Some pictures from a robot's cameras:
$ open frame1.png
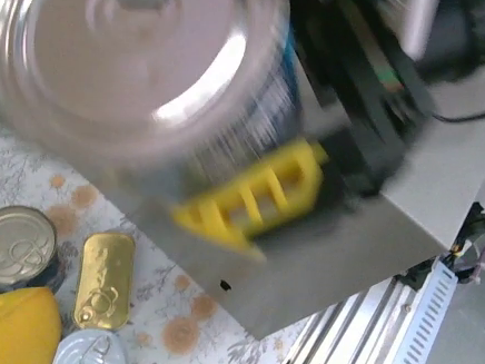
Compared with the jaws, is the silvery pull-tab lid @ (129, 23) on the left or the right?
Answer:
left
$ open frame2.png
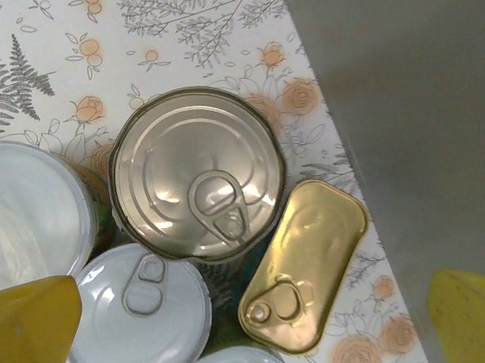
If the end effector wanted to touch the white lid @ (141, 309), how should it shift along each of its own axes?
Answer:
left by 5.6 centimetres; down by 7.4 centimetres; forward by 5.8 centimetres
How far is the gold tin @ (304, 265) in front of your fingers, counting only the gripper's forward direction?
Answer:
9.2 centimetres
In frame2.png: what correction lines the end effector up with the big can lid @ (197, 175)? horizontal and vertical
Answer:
left by 2.3 centimetres; up by 0.3 centimetres
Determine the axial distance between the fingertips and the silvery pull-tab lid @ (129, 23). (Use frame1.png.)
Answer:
6.1 centimetres
